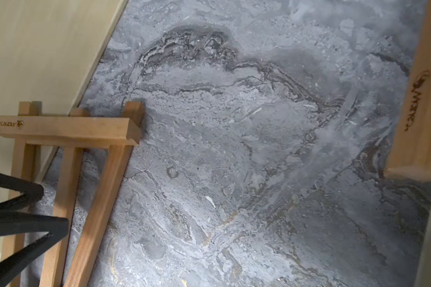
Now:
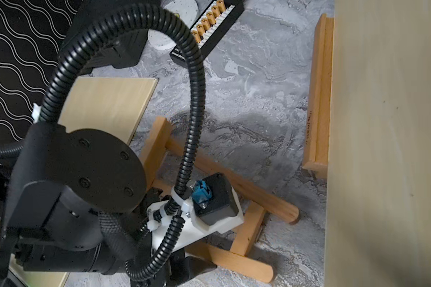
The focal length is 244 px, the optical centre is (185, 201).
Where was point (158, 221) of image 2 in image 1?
moved
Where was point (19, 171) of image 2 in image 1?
moved
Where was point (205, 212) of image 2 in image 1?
moved
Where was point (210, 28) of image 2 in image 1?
out of view
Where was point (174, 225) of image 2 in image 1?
moved
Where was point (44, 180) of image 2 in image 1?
moved
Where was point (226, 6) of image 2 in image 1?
out of view
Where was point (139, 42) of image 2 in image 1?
out of view
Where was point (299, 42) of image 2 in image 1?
out of view
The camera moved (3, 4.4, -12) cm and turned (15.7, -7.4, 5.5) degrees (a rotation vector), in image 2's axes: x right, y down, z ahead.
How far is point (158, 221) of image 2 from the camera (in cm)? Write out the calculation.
Same point in image 1: it moved, so can't triangulate
Estimated depth ≈ 20.3 cm
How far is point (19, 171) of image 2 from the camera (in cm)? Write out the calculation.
Same point in image 1: it moved, so can't triangulate
Estimated depth ≈ 14.1 cm
